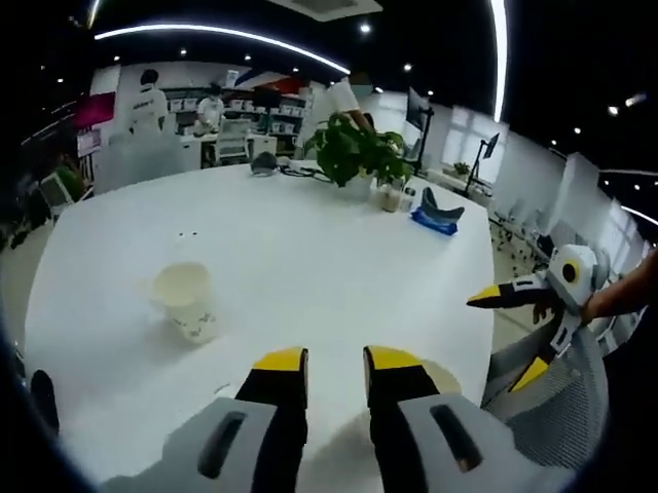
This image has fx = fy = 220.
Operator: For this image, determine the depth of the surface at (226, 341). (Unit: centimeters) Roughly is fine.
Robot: 23 cm
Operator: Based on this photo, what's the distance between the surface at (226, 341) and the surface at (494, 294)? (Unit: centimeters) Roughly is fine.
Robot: 35 cm
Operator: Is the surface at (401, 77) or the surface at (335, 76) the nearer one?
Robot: the surface at (401, 77)
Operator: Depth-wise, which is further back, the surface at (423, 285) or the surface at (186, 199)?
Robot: the surface at (186, 199)
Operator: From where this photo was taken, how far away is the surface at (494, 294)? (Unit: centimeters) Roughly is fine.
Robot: 22 cm
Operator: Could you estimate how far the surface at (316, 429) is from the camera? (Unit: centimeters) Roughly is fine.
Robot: 16 cm
